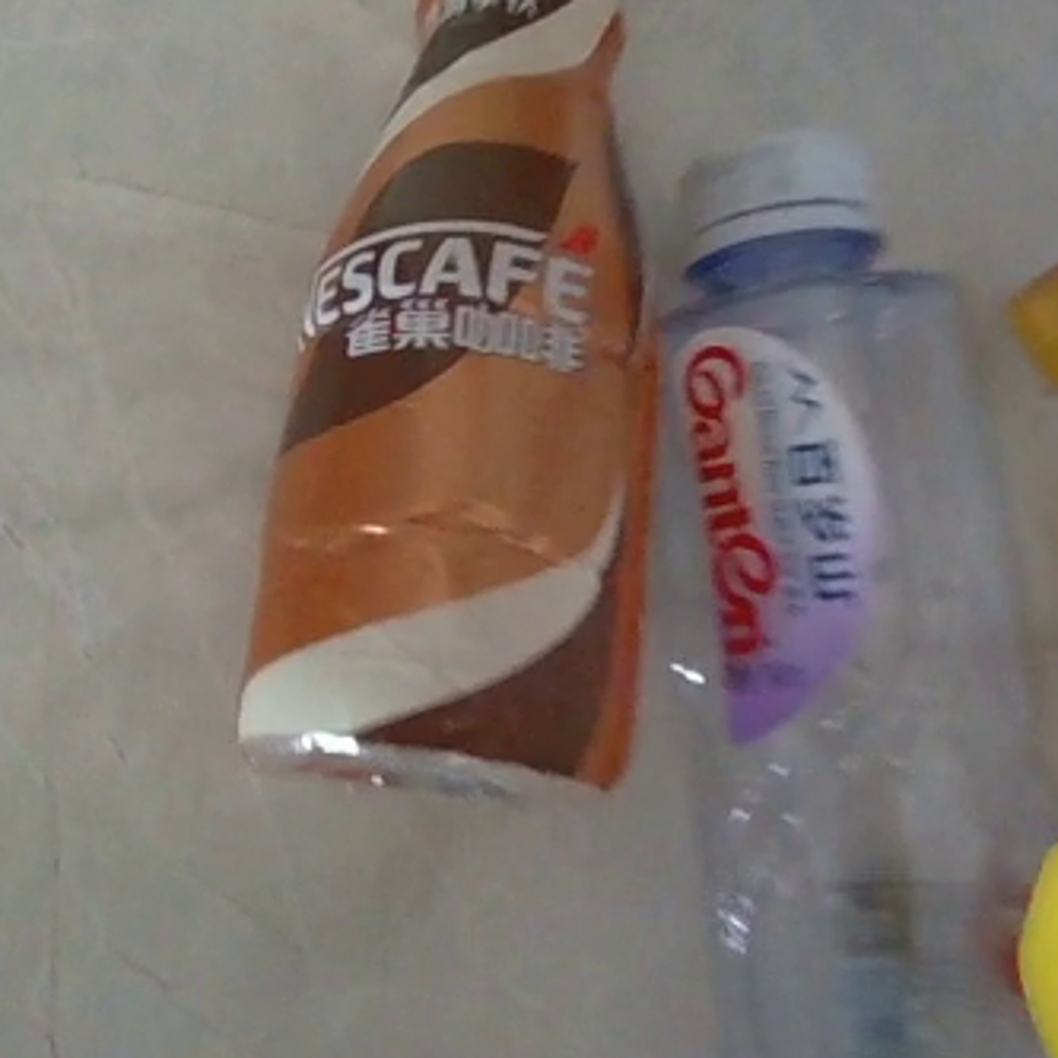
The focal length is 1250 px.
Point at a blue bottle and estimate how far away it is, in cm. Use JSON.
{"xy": [834, 589], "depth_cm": 18.2}
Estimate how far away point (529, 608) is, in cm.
16.1
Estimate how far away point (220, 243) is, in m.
0.227
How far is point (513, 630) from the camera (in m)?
0.159
